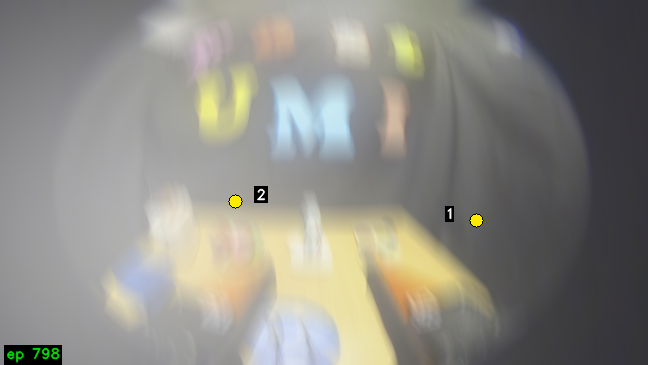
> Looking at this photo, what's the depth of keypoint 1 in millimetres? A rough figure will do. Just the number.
614
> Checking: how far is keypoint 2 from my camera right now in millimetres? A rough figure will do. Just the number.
821
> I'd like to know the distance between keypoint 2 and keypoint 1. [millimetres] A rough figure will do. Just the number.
1154
